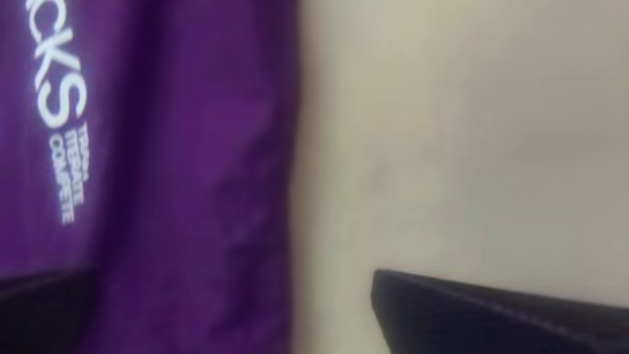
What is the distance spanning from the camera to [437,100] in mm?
166

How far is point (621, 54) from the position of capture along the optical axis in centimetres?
14.8

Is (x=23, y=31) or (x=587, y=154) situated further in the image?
(x=23, y=31)

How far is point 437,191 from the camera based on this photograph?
0.562ft

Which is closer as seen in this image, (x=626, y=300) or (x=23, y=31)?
(x=626, y=300)

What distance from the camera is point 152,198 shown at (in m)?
0.187

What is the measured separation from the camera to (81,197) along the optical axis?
7.28 inches

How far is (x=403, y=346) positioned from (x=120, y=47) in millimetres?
154

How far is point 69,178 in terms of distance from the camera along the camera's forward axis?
187mm

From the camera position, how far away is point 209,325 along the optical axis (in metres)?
0.173

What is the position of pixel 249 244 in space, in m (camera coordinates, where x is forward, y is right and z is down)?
(0.166, -0.023, 0.024)

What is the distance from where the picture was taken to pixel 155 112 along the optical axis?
0.181m

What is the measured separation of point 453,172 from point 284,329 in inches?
3.56

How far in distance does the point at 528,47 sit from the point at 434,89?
0.135ft

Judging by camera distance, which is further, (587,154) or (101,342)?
(101,342)

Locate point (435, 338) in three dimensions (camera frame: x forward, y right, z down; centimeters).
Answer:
(8.5, 2.5, 3.1)

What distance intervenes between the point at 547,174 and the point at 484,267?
0.043 meters

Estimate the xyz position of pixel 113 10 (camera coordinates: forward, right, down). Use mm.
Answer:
(170, -81, -70)

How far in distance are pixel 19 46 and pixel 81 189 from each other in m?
0.088

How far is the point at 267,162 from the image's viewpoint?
0.530ft

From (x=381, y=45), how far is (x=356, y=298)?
9.9 centimetres
